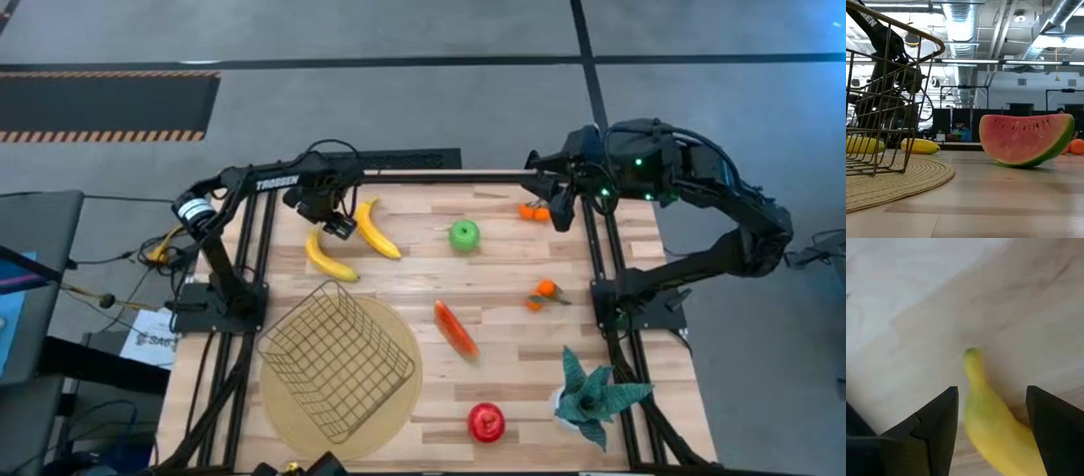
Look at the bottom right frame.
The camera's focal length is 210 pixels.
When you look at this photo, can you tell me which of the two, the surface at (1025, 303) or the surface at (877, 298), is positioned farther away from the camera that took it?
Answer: The surface at (877, 298) lies farther out.
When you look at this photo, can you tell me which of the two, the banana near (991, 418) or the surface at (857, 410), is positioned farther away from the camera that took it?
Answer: The surface at (857, 410) lies farther out.
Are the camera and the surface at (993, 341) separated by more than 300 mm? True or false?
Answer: False.
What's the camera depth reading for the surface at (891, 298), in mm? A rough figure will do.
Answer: About 147 mm from the camera.
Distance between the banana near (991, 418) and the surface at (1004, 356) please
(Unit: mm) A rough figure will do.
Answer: roughly 42 mm
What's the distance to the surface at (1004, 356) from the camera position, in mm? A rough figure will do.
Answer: Maybe 145 mm.
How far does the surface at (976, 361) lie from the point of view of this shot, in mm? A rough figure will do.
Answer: Roughly 131 mm.
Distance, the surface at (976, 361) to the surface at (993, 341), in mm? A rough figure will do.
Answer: It's about 21 mm.
